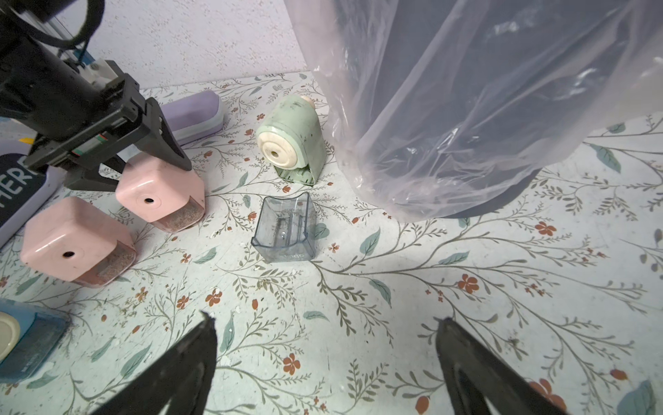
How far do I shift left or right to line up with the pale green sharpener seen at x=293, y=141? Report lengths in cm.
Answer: Looks like 3.8 centimetres left.
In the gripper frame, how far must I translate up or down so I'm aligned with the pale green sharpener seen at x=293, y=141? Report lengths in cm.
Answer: It's 3.5 centimetres up.
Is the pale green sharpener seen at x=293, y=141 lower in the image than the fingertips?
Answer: No.
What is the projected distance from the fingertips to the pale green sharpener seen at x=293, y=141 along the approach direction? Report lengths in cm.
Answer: 17.7 centimetres ahead.
